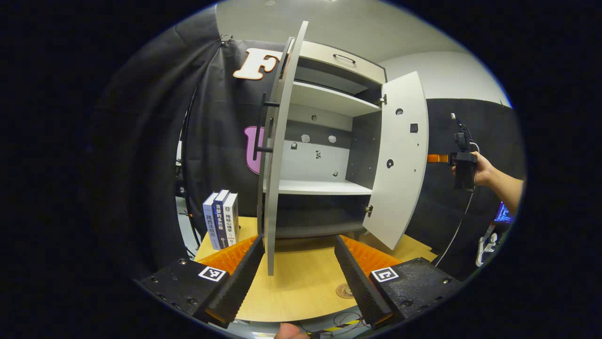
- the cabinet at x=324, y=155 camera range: 81.1 cm
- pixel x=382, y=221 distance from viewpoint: 51.1 cm
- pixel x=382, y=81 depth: 52.8 cm
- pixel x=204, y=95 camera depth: 58.7 cm
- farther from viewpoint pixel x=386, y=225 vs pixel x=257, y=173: pixel x=257, y=173
